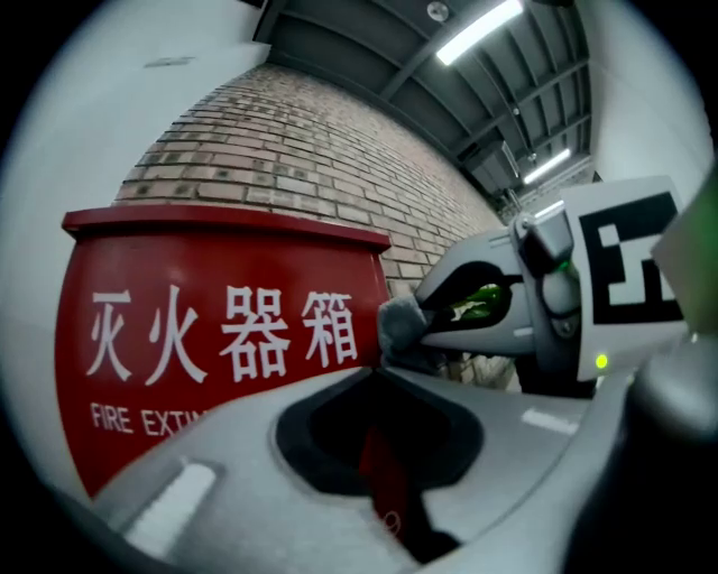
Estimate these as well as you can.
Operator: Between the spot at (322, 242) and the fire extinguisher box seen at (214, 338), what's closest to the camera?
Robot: The fire extinguisher box seen at (214, 338).
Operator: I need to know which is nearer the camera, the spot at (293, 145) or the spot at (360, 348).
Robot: The spot at (360, 348).
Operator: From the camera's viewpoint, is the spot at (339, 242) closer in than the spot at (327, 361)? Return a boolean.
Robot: False
